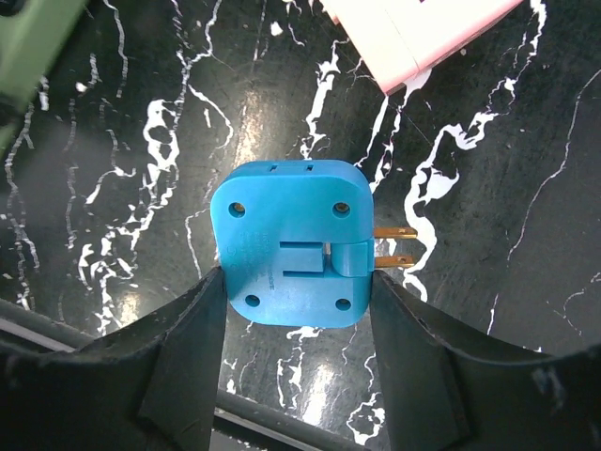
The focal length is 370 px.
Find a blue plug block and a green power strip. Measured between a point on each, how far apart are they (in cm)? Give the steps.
Blue plug block: at (293, 221), depth ≈ 12.5 cm
Green power strip: at (36, 27), depth ≈ 20.5 cm
Offset in the image plane ≈ 18.5 cm
Depth offset = 20.5 - 12.5 = 8.0 cm
Total distance = √(offset in the image plane² + depth offset²) = √(18.5² + 8.0²) = 20.2 cm
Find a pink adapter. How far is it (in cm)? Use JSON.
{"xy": [401, 38], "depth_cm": 13.6}
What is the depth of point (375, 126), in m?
0.20
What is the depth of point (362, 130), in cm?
20.6
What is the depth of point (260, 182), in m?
0.12
